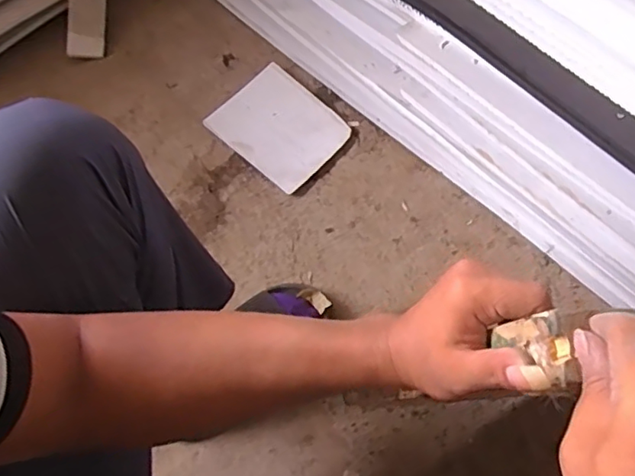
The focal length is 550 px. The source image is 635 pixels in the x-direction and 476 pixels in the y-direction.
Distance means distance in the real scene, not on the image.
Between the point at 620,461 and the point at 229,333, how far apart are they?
26.5 centimetres

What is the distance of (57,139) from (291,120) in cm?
60.7

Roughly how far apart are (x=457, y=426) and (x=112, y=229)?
538 mm

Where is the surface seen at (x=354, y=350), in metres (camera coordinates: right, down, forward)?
(0.026, 0.076, 0.387)

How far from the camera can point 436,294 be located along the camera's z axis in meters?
0.365

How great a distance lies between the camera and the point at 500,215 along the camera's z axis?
0.858 m

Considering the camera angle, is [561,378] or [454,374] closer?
[561,378]

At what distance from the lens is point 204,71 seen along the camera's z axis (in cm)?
105.4

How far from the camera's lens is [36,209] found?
0.405 metres

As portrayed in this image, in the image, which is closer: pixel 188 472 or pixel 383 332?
pixel 383 332

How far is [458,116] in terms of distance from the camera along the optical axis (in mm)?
844

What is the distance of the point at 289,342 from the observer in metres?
0.395

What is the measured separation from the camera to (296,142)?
968mm

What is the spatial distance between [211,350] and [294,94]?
710 mm

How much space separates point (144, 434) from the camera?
0.404 metres

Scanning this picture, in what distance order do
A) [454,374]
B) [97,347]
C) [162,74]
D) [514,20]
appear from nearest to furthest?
1. [454,374]
2. [97,347]
3. [514,20]
4. [162,74]

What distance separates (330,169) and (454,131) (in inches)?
8.83

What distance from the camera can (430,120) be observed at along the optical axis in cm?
87.7

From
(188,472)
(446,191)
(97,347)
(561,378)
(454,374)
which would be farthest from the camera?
(446,191)

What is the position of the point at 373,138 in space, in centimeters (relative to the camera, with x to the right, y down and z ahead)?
(10.1, -17.8, 96.8)

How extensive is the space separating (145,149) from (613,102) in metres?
0.761

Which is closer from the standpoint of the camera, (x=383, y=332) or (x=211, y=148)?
(x=383, y=332)

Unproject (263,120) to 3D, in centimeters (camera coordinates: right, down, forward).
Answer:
(-9.6, -21.3, 99.2)
